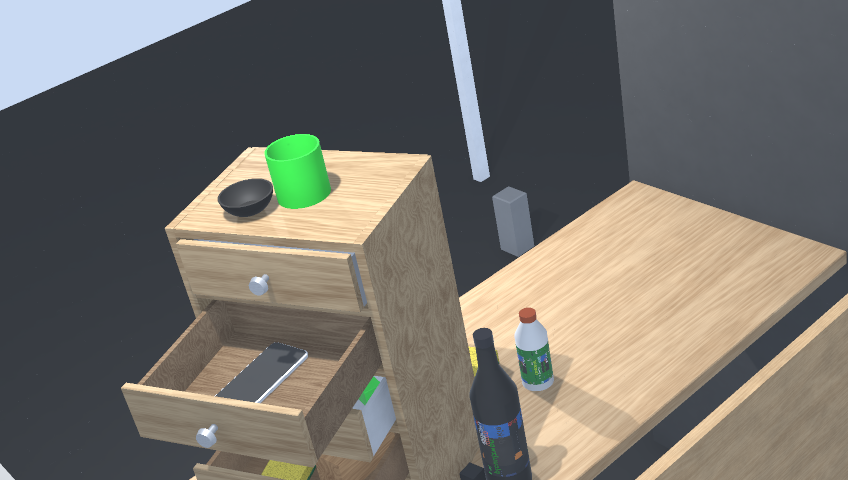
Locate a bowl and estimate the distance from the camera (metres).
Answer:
(246, 197), 1.661 metres

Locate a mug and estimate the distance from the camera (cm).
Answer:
(298, 174), 159.3 cm

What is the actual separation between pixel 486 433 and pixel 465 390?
112 mm

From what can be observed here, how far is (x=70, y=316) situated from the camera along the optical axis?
4100 mm

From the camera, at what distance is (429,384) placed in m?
1.741

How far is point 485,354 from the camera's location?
5.652 ft

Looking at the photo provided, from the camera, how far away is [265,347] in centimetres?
171.9

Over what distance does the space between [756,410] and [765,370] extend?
0.196 feet

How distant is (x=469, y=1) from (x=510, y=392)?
15.038 feet

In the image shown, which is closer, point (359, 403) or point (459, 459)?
point (359, 403)

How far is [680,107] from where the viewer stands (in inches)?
94.27

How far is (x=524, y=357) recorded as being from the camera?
2.015m

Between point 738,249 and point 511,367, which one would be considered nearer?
point 511,367

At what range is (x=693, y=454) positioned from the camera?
1560 millimetres

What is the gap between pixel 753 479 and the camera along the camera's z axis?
1.705 meters

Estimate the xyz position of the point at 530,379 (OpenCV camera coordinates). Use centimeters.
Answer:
(19.1, 25.0, 203.8)

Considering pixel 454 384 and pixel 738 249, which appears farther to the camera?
pixel 738 249

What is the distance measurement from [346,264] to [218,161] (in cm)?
355.4

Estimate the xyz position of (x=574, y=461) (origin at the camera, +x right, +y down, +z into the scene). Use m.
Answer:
(0.250, 0.367, 1.883)
